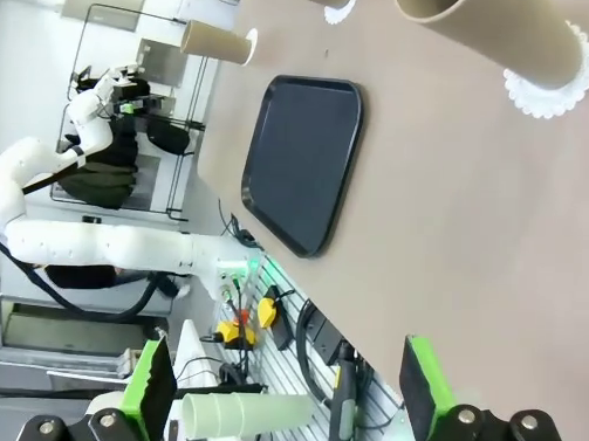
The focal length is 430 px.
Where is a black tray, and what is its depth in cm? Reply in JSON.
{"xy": [309, 125], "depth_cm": 66.8}
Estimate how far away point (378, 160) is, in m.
0.508
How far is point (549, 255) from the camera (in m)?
0.295
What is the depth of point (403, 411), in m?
0.583
